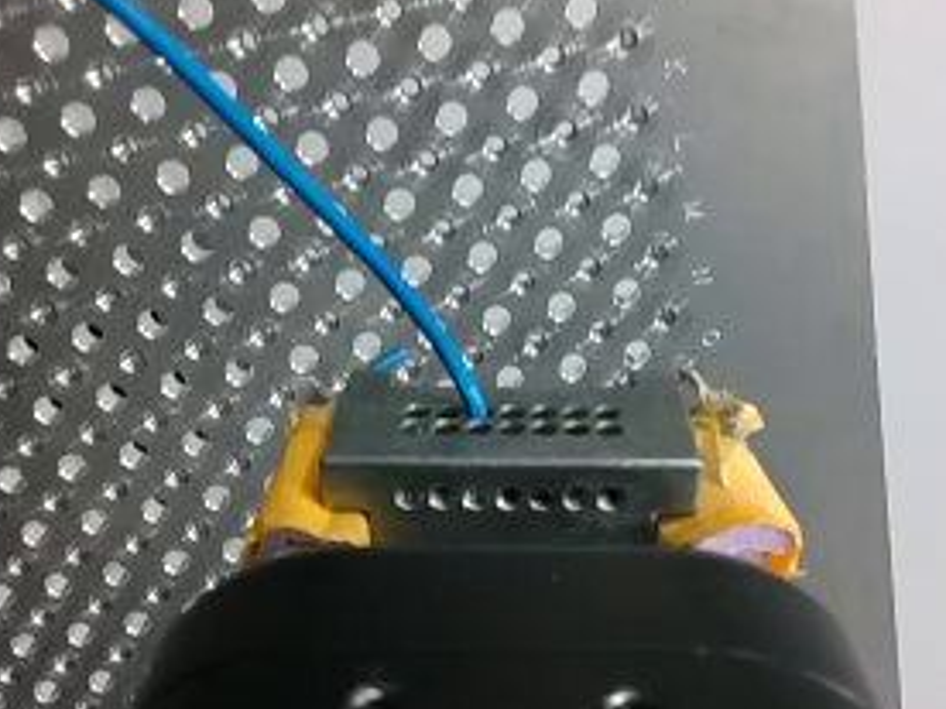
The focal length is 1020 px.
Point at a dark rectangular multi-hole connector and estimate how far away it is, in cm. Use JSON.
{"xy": [574, 467], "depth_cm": 11.6}
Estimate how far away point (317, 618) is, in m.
0.08
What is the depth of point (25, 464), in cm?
32.5
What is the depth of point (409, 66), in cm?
28.1
